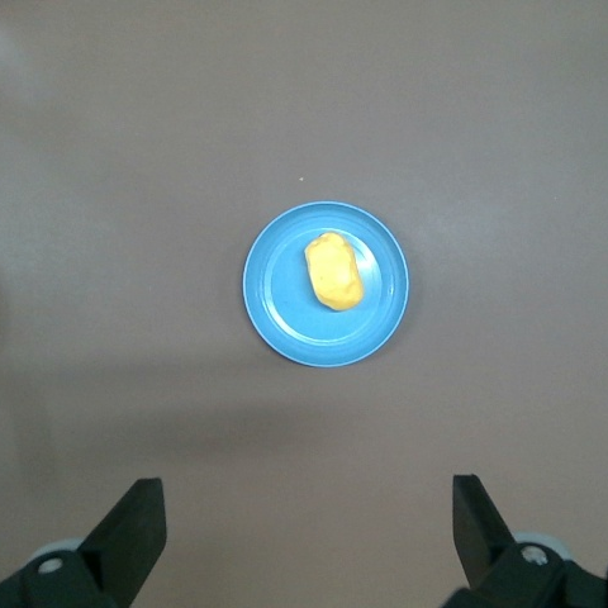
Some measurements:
the potato sideways distance from gripper - Right: 0.3 in.
the potato z-depth - 22.3 in.
Wrist camera up/down from the gripper axis toward the potato - Up.
